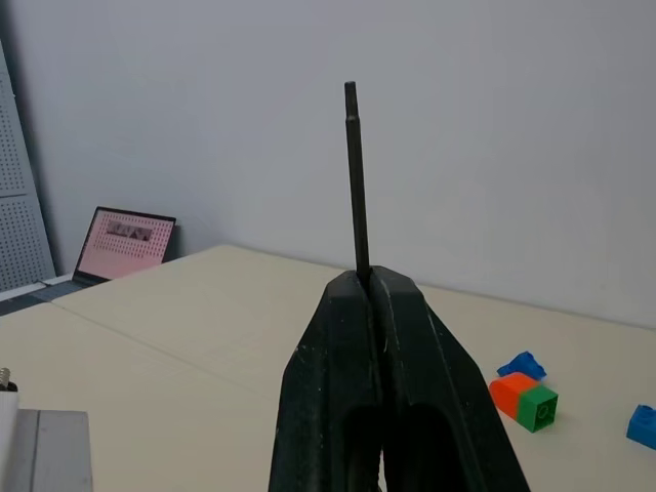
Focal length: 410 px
Given the laptop at (127,242) and the surface at (291,253), the farther one from the lens is the laptop at (127,242).
Between the surface at (524,380) and the surface at (90,224), the one closer to the camera is the surface at (524,380).
The surface at (101,245) is at a depth of 41 inches.
